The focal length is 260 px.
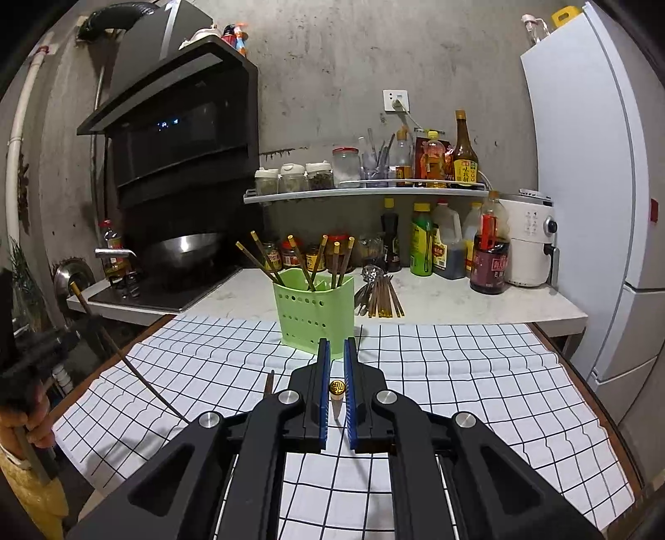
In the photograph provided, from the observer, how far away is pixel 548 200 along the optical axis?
54.3 cm

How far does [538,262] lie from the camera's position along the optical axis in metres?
0.606

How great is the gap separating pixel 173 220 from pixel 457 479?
1.238 meters

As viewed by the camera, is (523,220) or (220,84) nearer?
(523,220)

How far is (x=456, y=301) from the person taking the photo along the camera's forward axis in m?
0.624

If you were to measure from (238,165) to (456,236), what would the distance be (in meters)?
0.803

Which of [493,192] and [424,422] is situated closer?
[424,422]

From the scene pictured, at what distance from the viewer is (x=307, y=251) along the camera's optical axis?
913mm

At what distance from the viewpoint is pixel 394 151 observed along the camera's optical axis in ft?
2.336

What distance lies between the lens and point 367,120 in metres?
0.748

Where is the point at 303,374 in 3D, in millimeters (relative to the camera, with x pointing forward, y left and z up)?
(95, 12, -35)

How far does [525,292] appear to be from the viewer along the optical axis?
0.632m

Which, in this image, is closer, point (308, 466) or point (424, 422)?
point (424, 422)

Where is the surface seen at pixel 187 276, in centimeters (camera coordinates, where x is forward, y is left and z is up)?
(78.8, 51.8, 2.7)

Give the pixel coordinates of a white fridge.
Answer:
(603, 187)

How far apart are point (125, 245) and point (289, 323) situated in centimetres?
127.5

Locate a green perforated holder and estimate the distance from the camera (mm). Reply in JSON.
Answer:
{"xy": [314, 316], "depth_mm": 428}

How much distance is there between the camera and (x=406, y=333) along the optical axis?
0.500 metres

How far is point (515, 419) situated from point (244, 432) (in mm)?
363
